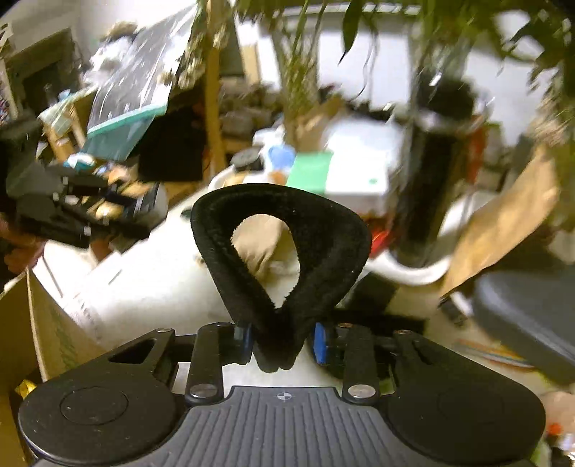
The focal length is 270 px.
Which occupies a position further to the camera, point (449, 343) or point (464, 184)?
point (464, 184)

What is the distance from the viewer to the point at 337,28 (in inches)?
28.55

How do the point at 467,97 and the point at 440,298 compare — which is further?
the point at 440,298

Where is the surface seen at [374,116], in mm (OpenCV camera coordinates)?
(242, -357, 629)

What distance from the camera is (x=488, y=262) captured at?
0.215m

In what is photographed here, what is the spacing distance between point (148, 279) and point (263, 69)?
1105 millimetres

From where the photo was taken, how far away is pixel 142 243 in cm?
42.0

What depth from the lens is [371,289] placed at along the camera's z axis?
27.8 cm

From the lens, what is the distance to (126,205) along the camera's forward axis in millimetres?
260

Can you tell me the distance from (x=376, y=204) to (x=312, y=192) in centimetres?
8.2

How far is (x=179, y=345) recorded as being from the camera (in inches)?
3.35

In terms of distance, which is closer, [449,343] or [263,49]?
[449,343]

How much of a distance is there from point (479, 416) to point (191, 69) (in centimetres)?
41.8

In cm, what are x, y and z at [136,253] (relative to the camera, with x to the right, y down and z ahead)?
(-24.9, 0.6, 40.5)

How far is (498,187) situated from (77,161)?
1425 mm

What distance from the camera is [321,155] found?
0.373 metres

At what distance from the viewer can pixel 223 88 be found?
3.476 feet

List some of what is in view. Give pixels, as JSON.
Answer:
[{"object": "black fleece band", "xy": [284, 252]}]
